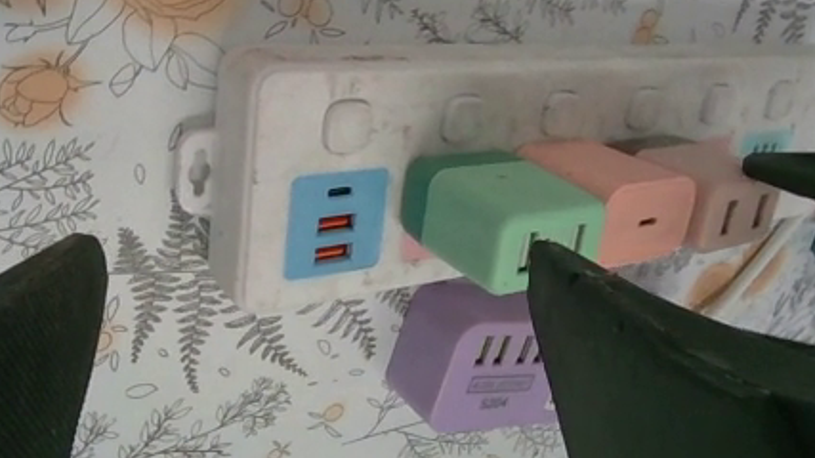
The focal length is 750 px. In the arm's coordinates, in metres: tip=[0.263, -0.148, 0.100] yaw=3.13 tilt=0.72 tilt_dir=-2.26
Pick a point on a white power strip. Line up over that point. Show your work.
White power strip: pixel (321, 109)
Going straight down, the gripper lands at: (173, 135)
Error right in the picture ≈ 0.034 m
Error up in the picture ≈ 0.010 m
Picture right, in the arm's axes = (cos(yaw), sin(yaw)) = (cos(3.13), sin(3.13)) = (-1.000, 0.012)
Picture up, in the arm's axes = (-sin(yaw), cos(yaw)) = (-0.012, -1.000)
Move = error right · picture right + error up · picture up = 0.034 · (-1.000, 0.012) + 0.010 · (-0.012, -1.000) = (-0.034, -0.010) m
Target = tip + move = (0.263, -0.148) + (-0.034, -0.010) = (0.229, -0.158) m
Length of the move = √((-0.034)² + (-0.010)²) = 0.035 m
Lined up before moving (within 0.02 m)? 0.035 ≥ 0.02, so no
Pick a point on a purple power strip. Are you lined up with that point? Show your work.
Purple power strip: pixel (464, 365)
Going straight down, the gripper lands at: (173, 135)
Error right in the picture ≈ 0.097 m
Error up in the picture ≈ -0.097 m
Picture right, in the arm's axes = (cos(yaw), sin(yaw)) = (cos(3.13), sin(3.13)) = (-1.000, 0.012)
Picture up, in the arm's axes = (-sin(yaw), cos(yaw)) = (-0.012, -1.000)
Move = error right · picture right + error up · picture up = 0.097 · (-1.000, 0.012) + (-0.097) · (-0.012, -1.000) = (-0.096, 0.098) m
Target = tip + move = (0.263, -0.148) + (-0.096, 0.098) = (0.167, -0.050) m
Length of the move = √((-0.096)² + 0.098²) = 0.137 m
Lined up (within 0.02 m)? 0.137 ≥ 0.02, so no
